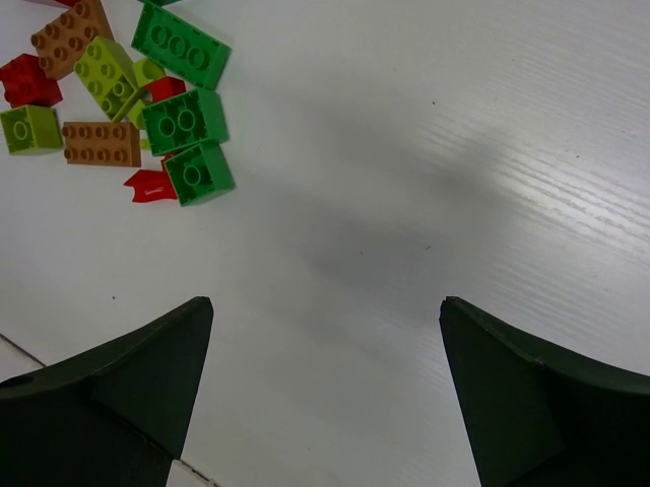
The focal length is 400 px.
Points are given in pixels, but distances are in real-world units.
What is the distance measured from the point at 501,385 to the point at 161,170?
0.258 meters

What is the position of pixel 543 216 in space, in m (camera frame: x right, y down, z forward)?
(0.114, -0.017, 0.213)

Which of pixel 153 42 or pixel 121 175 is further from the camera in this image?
pixel 121 175

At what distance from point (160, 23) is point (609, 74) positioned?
0.855 ft

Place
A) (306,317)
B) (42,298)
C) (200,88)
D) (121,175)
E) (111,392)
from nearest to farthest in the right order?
(111,392) → (200,88) → (306,317) → (121,175) → (42,298)

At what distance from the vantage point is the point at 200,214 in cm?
28.3

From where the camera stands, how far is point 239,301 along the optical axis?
0.286 meters

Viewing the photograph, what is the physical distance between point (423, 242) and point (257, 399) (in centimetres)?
17.1

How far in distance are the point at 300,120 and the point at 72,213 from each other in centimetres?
21.2

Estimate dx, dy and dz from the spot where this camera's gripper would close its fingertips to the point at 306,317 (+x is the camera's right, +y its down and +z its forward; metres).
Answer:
(-0.015, 0.025, 0.122)

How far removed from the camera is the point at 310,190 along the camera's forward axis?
0.253 m

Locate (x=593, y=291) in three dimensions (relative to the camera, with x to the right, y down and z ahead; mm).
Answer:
(140, 23, 212)

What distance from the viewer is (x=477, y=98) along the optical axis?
0.699 ft

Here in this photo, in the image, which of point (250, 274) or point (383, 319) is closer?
point (383, 319)

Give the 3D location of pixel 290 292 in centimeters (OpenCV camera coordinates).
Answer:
(-2.8, 3.0, 27.1)

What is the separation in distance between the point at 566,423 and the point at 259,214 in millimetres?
223

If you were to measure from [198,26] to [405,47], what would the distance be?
0.450 ft

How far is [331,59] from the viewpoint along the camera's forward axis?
0.234 meters

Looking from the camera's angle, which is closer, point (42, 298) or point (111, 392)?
point (111, 392)

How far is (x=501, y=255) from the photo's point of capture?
0.224m

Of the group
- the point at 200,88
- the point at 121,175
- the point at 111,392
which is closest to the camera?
the point at 111,392

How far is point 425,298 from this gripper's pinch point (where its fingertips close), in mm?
111

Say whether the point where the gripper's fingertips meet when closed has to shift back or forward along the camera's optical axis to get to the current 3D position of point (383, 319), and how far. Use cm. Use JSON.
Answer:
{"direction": "forward", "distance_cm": 10.5}

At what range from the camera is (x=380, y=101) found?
23.0cm

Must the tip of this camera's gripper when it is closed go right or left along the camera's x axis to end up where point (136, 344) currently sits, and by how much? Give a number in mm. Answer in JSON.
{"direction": "left", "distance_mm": 45}

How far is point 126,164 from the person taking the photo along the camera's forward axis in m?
0.285

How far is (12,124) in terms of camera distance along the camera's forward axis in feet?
0.996
